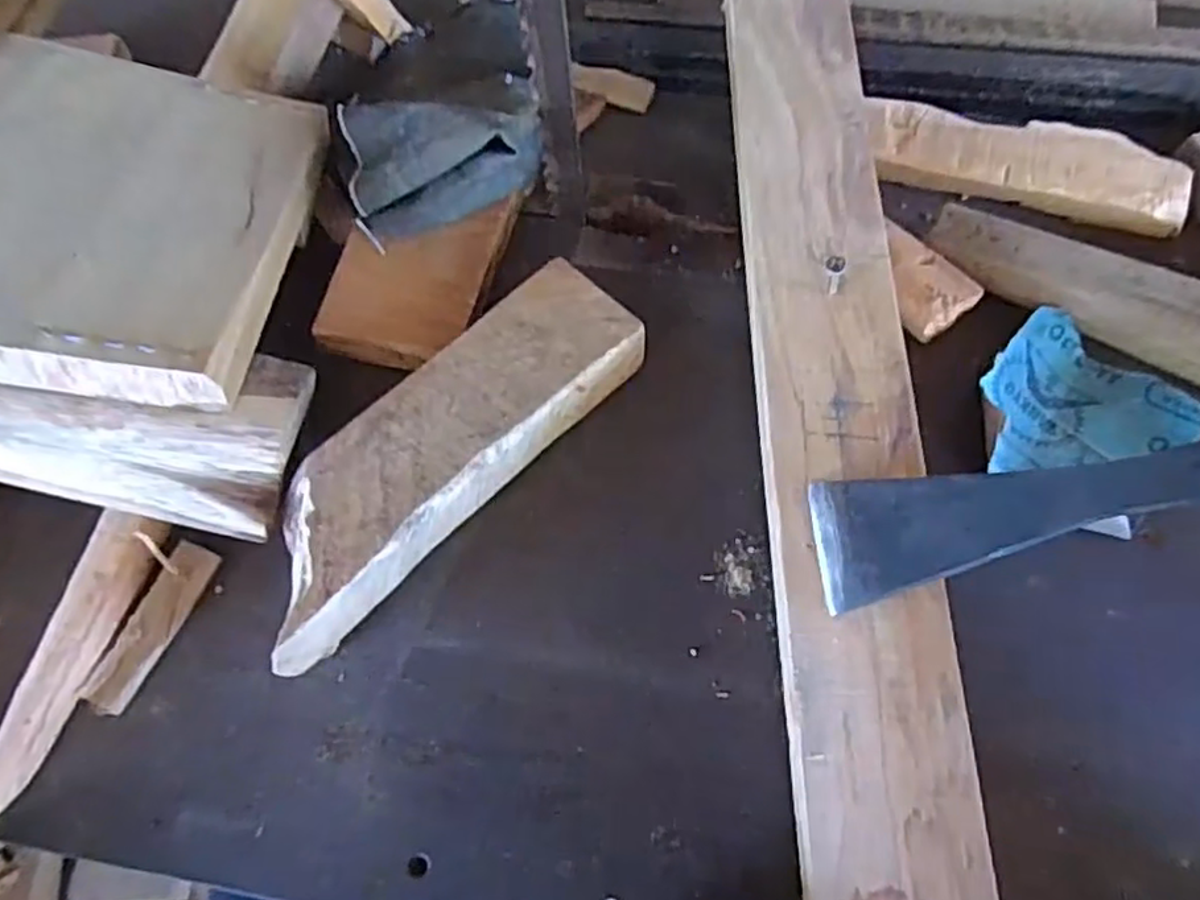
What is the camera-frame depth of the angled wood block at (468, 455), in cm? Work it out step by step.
Edge pixels: (271, 668), (642, 322)
True size across the line of sight ≈ 21.1 cm
Size in the image = √((642 - 271)² + (668 - 322)²) = 507 px
Focal length ≈ 800 px
Distance from the camera = focal length × true size / size in the image = 800 × 21.1 / 507 = 33.3 cm
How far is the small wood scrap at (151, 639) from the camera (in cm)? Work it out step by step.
Edge pixels: (202, 546), (100, 715)
True size across the line of sight ≈ 7.8 cm
Size in the image = √((202 - 100)² + (715 - 546)²) = 197 px
Distance from the camera = focal length × true size / size in the image = 800 × 7.8 / 197 = 31.7 cm
